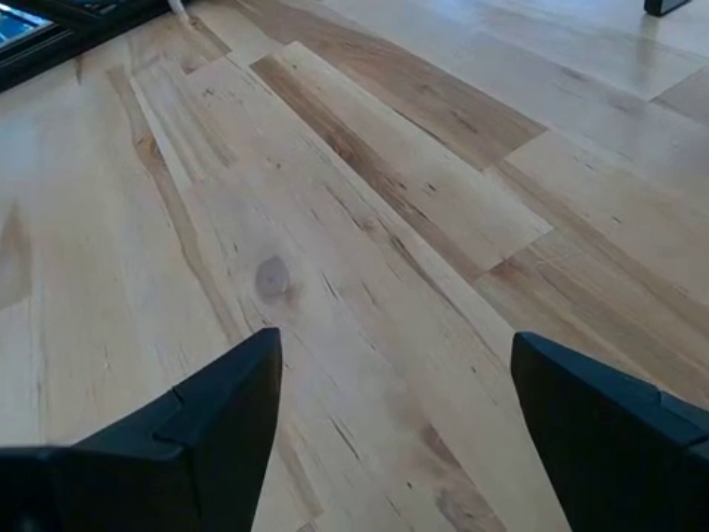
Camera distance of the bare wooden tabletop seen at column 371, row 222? 22.9 centimetres or so.
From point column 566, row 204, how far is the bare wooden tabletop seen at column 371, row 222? That's roughly 8.7 centimetres.
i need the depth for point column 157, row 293 I'd estimate 23.8 centimetres.
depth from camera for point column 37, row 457 It's about 3.6 centimetres away.
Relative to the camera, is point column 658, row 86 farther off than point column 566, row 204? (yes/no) yes
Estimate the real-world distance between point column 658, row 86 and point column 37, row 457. About 28.4 centimetres.
